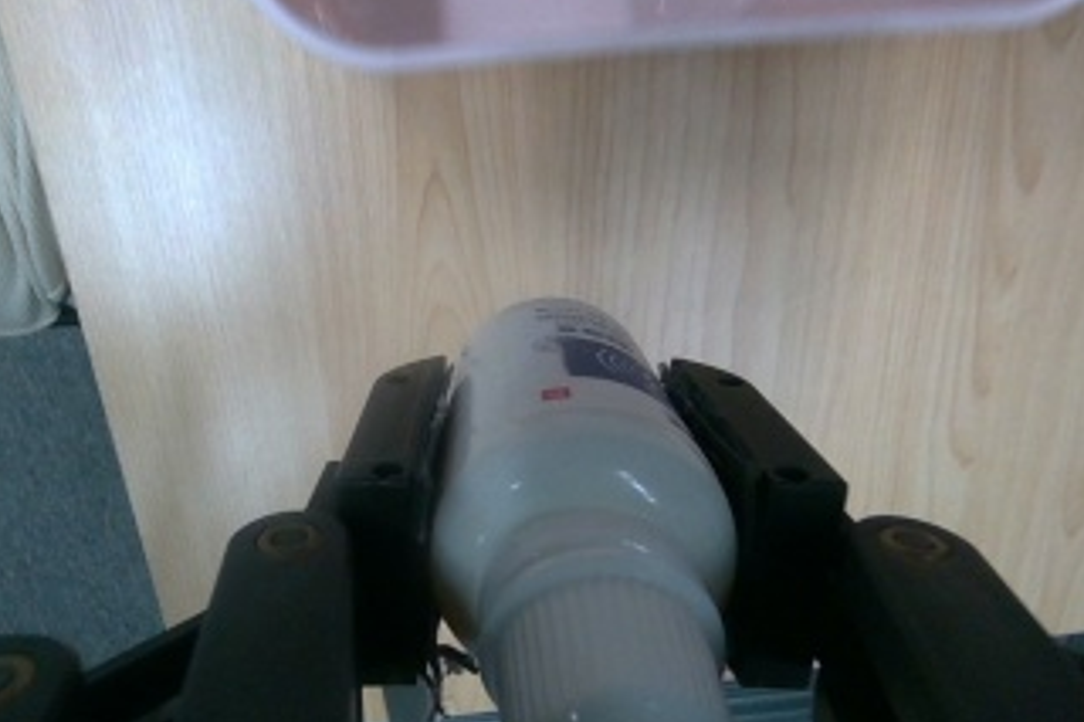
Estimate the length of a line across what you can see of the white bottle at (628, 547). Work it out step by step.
Real span ≈ 3.2 cm
Endpoints: (431, 547), (736, 547)
Span in pixels = 736 - 431 = 305 px
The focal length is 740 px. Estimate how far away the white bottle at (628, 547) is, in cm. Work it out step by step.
Depth = focal length * real span / span in pixels = 740 * 3.2 / 305 = 7.8 cm
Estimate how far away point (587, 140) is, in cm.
25.0
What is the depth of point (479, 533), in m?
0.073
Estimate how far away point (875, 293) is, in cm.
28.5
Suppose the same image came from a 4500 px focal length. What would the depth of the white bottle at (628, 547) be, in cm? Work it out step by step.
Depth = focal length * real span / span in pixels = 4500 * 3.2 / 305 = 47.2 cm
